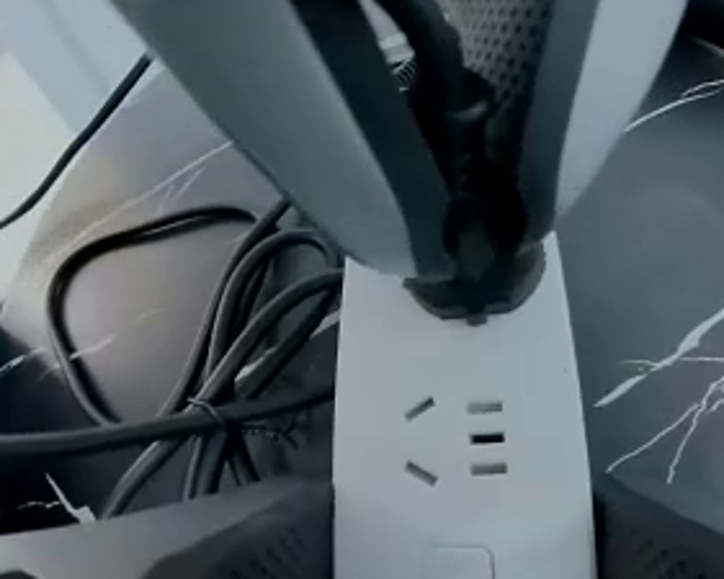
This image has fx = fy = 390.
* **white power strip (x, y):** (462,490)
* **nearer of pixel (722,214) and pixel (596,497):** Pixel (596,497)
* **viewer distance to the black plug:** 7cm
